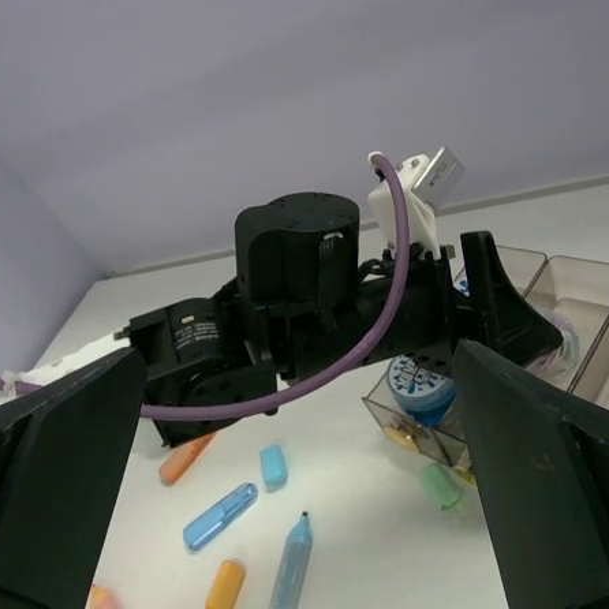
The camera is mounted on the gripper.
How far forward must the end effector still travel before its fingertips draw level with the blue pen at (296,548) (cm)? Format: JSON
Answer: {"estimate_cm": 4.6}
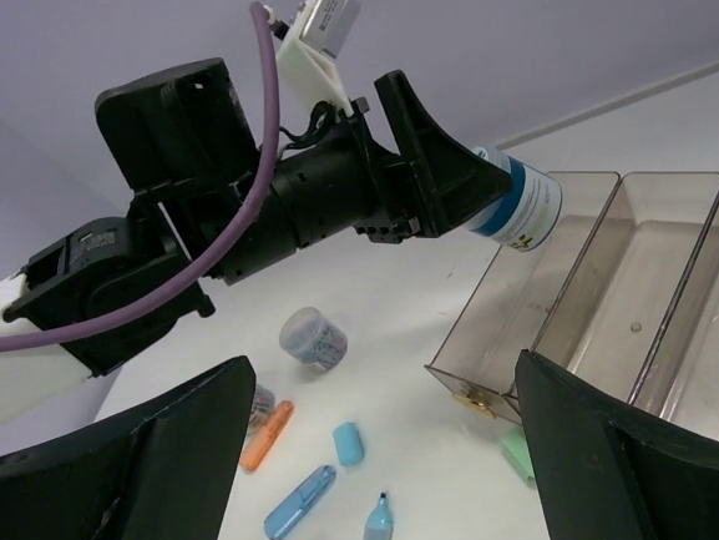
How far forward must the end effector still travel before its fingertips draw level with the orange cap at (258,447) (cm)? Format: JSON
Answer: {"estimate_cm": 14.5}
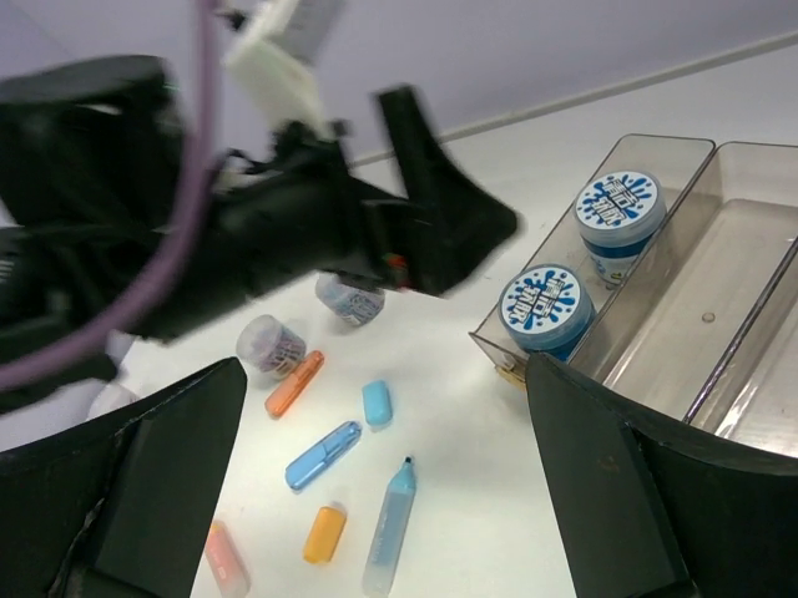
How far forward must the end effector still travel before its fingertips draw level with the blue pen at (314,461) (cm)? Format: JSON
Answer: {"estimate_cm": 10.0}
